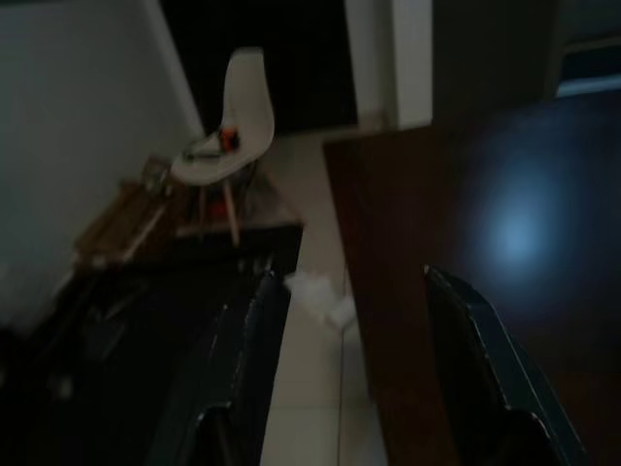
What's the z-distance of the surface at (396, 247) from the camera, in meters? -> The camera is 0.41 m from the surface at (396, 247).
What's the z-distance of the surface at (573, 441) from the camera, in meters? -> The camera is 0.06 m from the surface at (573, 441).
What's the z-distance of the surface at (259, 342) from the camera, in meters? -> The camera is 0.08 m from the surface at (259, 342).
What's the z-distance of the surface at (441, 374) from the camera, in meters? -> The camera is 0.09 m from the surface at (441, 374).
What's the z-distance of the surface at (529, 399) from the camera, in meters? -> The camera is 0.07 m from the surface at (529, 399).
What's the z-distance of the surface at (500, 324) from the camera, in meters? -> The camera is 0.08 m from the surface at (500, 324).
